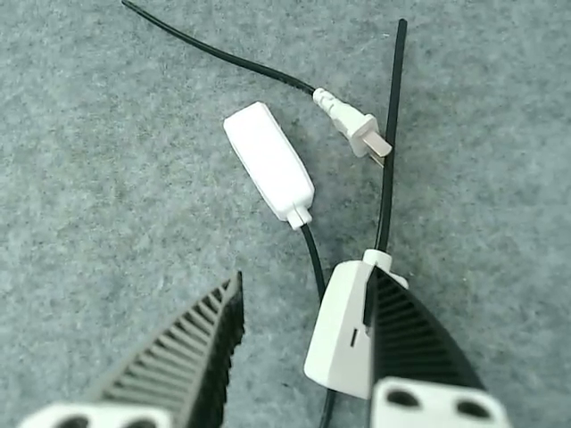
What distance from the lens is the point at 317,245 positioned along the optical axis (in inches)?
7.40

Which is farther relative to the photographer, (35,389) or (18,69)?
(18,69)

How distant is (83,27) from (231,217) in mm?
148

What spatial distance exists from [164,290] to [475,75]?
187 millimetres

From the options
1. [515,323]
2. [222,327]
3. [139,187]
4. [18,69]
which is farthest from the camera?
[18,69]

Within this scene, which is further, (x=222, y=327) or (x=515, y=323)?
(x=515, y=323)

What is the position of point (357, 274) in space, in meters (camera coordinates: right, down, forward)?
(0.029, 0.023, 0.158)

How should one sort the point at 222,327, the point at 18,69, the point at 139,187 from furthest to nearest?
the point at 18,69
the point at 139,187
the point at 222,327

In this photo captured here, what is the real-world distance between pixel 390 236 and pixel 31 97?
20.7 cm

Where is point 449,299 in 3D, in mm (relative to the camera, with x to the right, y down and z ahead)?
(72, 37, 177)

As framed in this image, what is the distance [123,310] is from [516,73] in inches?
8.84

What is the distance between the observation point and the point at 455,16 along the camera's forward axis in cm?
21.6

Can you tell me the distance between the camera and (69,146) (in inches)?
8.38

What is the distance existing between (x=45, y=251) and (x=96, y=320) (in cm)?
4.5

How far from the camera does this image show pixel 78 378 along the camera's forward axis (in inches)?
7.09

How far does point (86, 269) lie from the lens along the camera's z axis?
0.19m

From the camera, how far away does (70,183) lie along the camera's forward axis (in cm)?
20.7

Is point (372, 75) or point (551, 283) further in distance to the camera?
point (372, 75)

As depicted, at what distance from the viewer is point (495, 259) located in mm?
180

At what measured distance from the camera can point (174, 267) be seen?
0.19 meters

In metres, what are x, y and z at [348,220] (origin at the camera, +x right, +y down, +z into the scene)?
(0.031, 0.002, 0.190)

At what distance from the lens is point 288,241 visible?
0.19 metres

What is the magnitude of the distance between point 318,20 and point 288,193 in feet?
0.37
